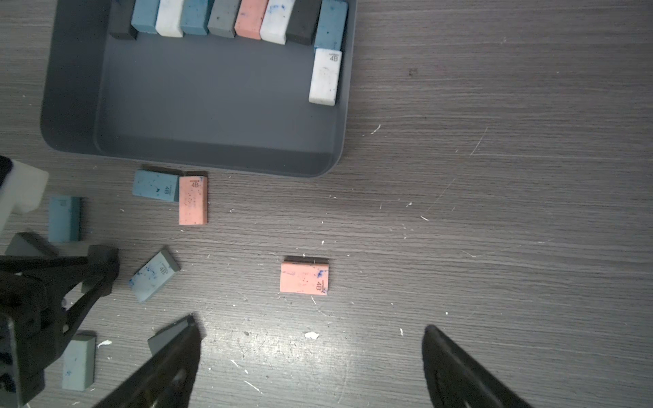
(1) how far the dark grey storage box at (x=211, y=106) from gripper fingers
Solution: Approximately 22.6 centimeters
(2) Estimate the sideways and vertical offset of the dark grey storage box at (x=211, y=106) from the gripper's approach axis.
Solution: Left: 10.9 centimeters, then up: 6.8 centimeters
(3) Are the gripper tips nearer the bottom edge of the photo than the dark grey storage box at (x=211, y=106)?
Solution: Yes
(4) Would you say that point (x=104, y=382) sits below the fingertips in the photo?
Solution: Yes
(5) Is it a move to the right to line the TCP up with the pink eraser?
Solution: No
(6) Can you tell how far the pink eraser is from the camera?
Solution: Approximately 20.8 centimeters
